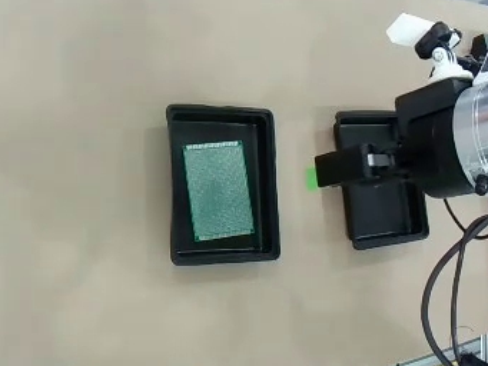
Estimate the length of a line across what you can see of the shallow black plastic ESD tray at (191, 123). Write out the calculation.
Actual span: about 12.8 cm
Opposite edges: (173, 185), (276, 182)
Apparent span = sqrt((276 - 173)^2 + (185 - 182)^2) = 103 px
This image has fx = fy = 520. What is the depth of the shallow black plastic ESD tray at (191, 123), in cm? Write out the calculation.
Distance from the camera = focal length * actual span / apparent span = 520 * 12.8 / 103 = 64.6 cm
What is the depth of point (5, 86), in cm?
56.0
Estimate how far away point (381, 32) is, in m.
0.74
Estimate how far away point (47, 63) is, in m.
0.58
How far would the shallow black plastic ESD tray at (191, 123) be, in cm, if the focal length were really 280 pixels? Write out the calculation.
Distance from the camera = focal length * actual span / apparent span = 280 * 12.8 / 103 = 34.8 cm
